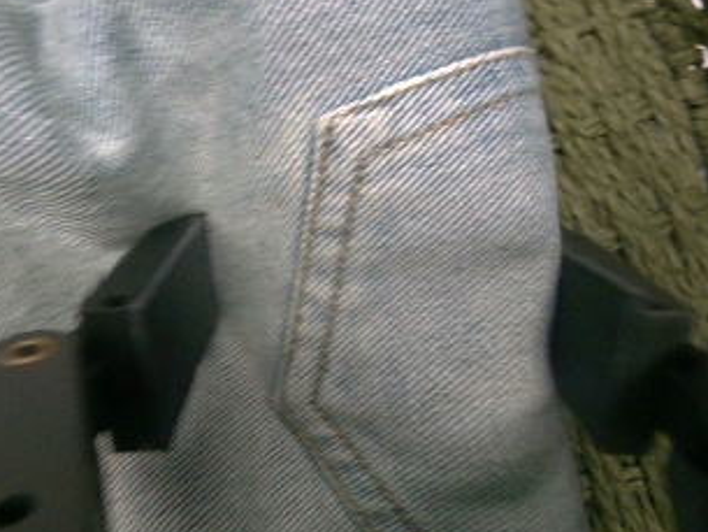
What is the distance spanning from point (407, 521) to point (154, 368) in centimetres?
5.2

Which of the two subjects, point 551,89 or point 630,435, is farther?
point 551,89

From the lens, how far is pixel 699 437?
0.067 m

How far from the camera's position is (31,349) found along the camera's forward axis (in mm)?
70

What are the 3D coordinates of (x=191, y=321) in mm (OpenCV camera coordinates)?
(-29, 10, 89)

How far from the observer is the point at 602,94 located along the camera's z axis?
11.4 cm

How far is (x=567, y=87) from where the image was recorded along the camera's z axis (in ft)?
0.377

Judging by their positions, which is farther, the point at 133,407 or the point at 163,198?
the point at 163,198

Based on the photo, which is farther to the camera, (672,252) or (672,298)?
(672,252)

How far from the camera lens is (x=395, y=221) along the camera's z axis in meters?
0.085

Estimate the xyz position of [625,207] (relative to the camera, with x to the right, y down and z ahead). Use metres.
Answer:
(0.060, -0.013, 0.114)

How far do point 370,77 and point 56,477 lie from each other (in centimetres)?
7.2

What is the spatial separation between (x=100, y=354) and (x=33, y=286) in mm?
43

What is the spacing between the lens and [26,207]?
0.094m

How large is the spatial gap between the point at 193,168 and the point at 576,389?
8.1 centimetres

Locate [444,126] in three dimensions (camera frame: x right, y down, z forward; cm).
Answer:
(1.5, -2.3, 8.4)

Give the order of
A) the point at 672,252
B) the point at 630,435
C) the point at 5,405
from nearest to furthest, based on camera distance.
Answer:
the point at 5,405 < the point at 630,435 < the point at 672,252

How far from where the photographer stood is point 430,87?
0.274ft

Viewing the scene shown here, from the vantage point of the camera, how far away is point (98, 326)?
7.0 centimetres

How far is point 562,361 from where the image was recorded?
0.090 metres

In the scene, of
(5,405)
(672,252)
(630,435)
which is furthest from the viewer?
(672,252)

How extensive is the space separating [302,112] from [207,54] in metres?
0.023
